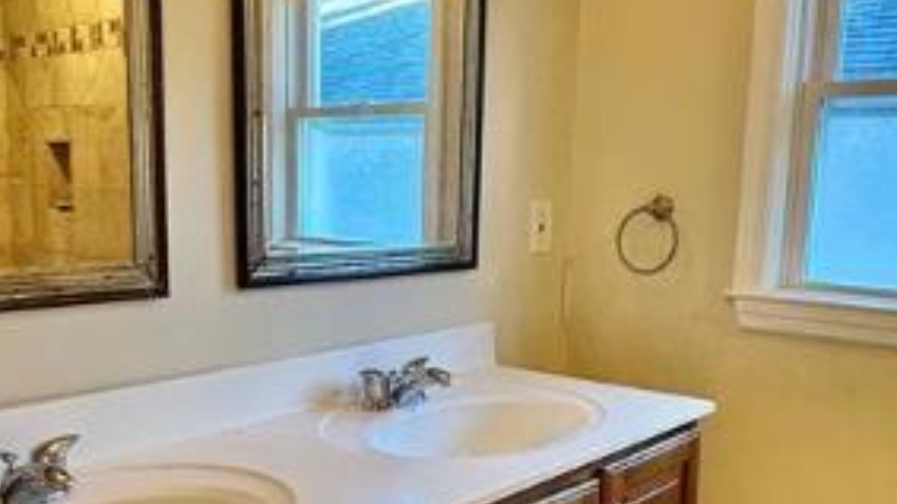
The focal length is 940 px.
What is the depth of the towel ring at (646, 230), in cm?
221.1
